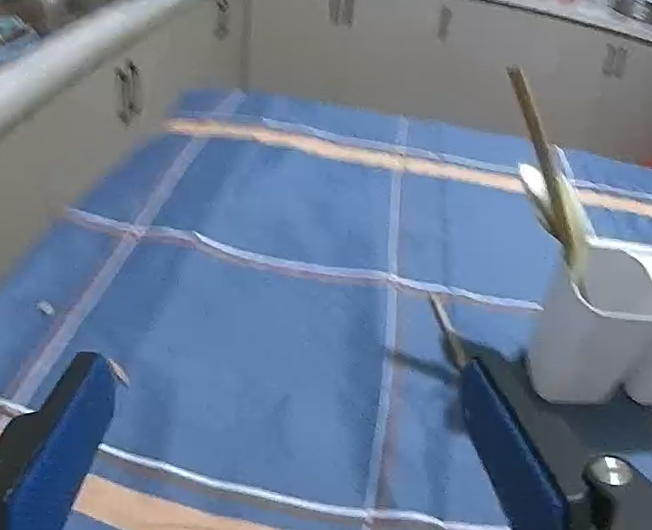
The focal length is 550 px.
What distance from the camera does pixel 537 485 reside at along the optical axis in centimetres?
8.2

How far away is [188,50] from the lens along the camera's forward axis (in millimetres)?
1481

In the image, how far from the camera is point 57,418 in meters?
0.088

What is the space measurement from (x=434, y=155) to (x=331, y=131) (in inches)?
4.98

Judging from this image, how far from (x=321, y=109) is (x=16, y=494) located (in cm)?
66.1

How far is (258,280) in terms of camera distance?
0.419 m

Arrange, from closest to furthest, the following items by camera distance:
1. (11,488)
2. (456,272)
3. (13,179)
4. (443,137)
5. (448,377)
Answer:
(11,488) → (448,377) → (456,272) → (443,137) → (13,179)

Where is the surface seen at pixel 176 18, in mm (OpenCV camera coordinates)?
(-402, -666, 1328)

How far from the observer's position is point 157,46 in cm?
125.8

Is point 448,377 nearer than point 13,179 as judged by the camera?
Yes

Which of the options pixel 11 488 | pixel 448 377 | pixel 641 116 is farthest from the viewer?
pixel 641 116

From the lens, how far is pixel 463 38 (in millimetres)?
2016

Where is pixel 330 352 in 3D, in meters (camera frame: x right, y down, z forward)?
(0.003, 0.060, 0.373)

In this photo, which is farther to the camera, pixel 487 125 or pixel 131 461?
pixel 487 125

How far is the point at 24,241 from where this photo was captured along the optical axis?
85.4 centimetres

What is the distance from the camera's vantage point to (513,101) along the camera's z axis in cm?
215.5

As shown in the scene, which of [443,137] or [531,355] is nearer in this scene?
[531,355]

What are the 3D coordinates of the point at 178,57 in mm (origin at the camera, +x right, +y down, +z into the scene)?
(-415, -585, 1419)

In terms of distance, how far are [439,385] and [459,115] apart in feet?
6.788

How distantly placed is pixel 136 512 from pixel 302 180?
36.3 centimetres

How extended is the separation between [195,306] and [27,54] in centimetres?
80.0

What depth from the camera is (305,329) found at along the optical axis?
38.5cm

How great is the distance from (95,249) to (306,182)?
218 mm
